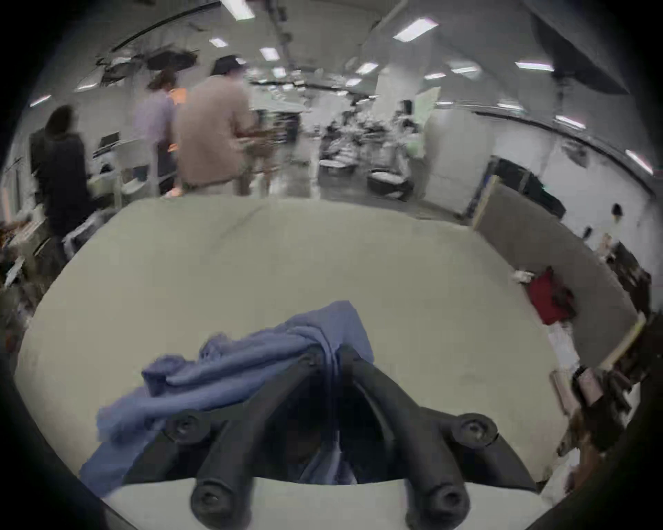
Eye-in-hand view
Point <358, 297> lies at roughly 44 centimeters from the camera.
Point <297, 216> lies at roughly 70 centimeters from the camera.
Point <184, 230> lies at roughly 52 centimeters from the camera.
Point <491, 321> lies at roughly 44 centimeters from the camera.
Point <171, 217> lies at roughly 56 centimeters from the camera.
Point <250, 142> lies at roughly 106 centimeters from the camera.
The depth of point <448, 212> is 298 centimeters.
